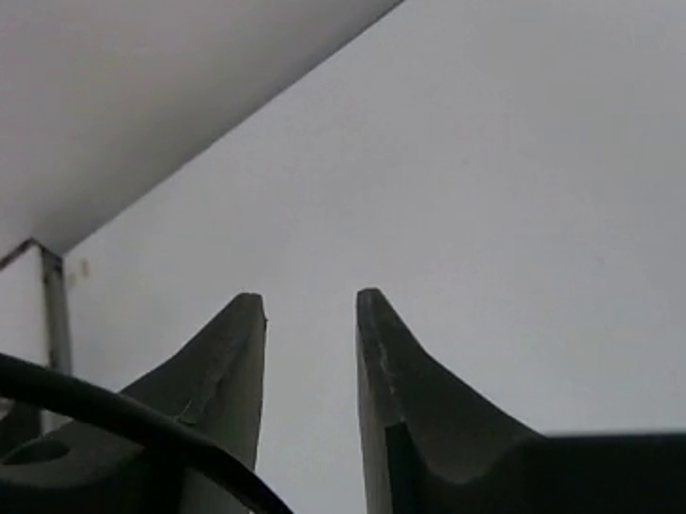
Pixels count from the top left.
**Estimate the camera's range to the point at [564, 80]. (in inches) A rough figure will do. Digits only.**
23

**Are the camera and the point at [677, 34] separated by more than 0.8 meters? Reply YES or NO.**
NO.

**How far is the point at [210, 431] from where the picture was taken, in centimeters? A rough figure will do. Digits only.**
9

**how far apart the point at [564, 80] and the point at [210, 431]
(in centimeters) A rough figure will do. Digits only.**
55

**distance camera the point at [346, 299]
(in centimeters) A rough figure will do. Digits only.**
57

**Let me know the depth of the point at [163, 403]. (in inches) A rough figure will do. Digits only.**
4

